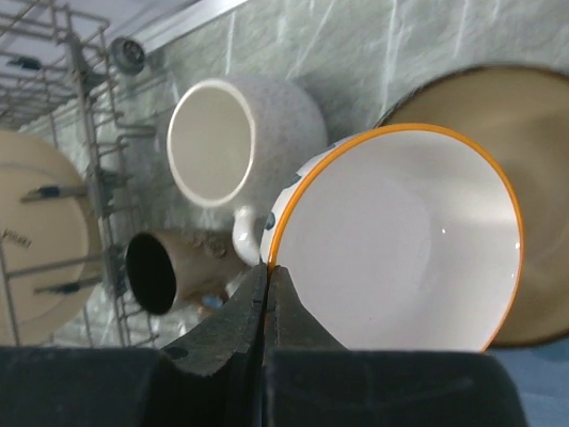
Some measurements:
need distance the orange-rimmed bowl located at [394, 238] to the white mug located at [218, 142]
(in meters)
0.171 meters
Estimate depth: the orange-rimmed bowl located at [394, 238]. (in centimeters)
17.4 centimeters
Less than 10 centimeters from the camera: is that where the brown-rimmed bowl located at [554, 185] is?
No
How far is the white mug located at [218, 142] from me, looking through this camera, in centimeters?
30.4 centimeters
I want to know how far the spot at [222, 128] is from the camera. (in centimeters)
30.2 centimeters
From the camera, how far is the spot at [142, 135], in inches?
17.1 inches
